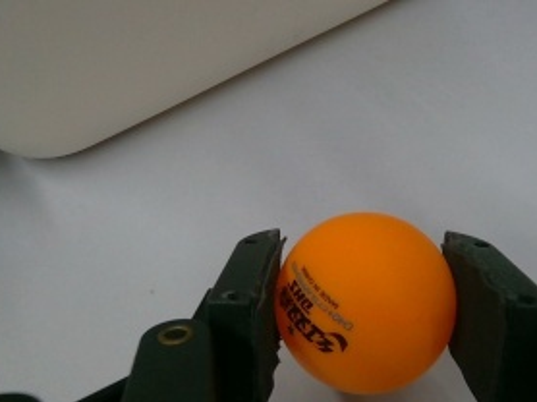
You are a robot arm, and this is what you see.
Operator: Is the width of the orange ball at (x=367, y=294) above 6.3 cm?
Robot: No
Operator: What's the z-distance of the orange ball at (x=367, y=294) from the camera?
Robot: 6.9 cm
